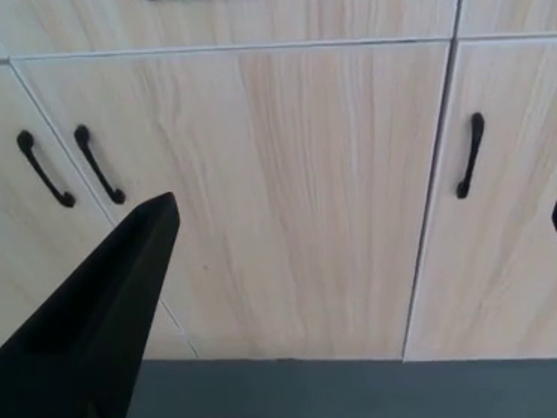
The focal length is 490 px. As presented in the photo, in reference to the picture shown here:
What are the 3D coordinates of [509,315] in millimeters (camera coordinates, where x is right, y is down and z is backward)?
(418, 192, -836)

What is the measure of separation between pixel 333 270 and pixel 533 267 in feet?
1.025

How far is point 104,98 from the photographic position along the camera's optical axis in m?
0.536

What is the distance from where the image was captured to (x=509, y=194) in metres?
0.590

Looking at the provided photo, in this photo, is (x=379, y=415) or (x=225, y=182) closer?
(x=225, y=182)

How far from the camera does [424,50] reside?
465mm

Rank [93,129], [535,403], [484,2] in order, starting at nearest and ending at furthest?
[484,2]
[93,129]
[535,403]

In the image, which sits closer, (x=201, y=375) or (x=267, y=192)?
(x=267, y=192)

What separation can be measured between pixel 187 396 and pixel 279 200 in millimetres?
663

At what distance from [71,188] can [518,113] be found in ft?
1.790

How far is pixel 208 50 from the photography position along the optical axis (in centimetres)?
48.3

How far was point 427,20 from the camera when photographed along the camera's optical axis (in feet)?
1.458

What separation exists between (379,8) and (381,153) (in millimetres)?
173

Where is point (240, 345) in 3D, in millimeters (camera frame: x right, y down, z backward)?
(-77, 284, -1019)

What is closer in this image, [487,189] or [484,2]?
[484,2]

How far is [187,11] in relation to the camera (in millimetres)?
454

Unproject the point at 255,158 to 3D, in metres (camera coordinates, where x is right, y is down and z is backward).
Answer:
(-0.026, -0.060, -0.588)

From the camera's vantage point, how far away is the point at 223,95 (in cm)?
52.3

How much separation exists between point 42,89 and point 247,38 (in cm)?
22.5

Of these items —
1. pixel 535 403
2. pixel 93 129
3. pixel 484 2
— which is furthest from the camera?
pixel 535 403

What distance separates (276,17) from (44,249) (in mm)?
525

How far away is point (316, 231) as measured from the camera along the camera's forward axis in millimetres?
688

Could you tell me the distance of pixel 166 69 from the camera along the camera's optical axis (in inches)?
19.87
